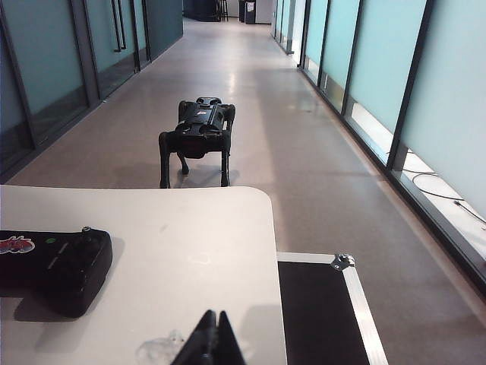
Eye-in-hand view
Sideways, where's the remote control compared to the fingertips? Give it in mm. left 207 millimeters
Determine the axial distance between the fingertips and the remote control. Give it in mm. 213 millimeters
